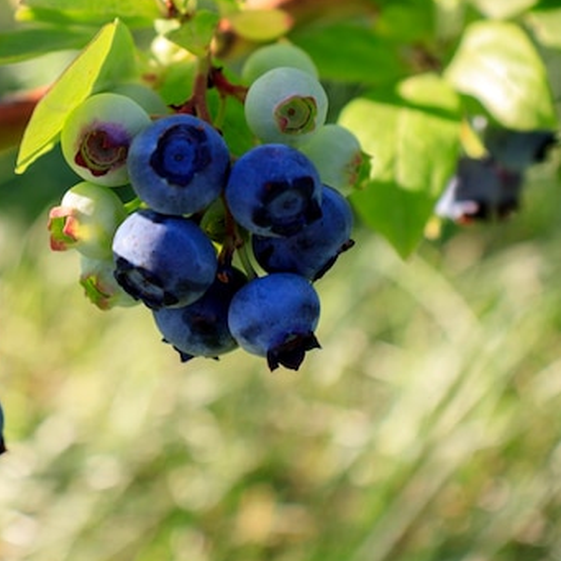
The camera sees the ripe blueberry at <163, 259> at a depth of 24cm.
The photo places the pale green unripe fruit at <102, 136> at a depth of 25cm.
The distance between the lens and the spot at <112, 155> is 25cm.
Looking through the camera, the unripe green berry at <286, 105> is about 25cm away.
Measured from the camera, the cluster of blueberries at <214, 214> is 26cm away.
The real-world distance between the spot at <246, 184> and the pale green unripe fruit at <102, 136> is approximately 2cm.
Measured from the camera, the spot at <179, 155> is 24cm away.
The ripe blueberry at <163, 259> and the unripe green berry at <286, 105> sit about 3cm from each other.
